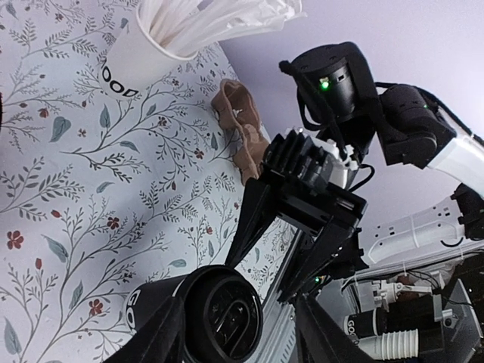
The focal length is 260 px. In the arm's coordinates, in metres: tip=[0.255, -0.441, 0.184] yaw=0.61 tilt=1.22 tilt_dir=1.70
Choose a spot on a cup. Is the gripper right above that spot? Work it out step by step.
Cup: pixel (137, 62)
Going straight down, the gripper lands at: (86, 297)
Offset right in the image ≈ -0.040 m, after correcting for the viewing angle (in raw pixels, the point is right of the landing spot)
Offset up in the image ≈ 0.220 m
Image right, in the arm's axes = (cos(yaw), sin(yaw)) = (cos(0.61), sin(0.61)) = (0.820, 0.573)
Image up, in the arm's axes = (-sin(yaw), cos(yaw)) = (-0.573, 0.820)
Move = offset right × image right + offset up × image up = -0.040 × (0.820, 0.573) + 0.220 × (-0.573, 0.820) = (-0.159, 0.157) m
Goal = tip + move = (0.255, -0.441) + (-0.159, 0.157) = (0.096, -0.284) m
Length of the move = √((-0.159)² + 0.157²) = 0.223 m
Lined up (within 0.02 m)? 0.223 ≥ 0.02, so no
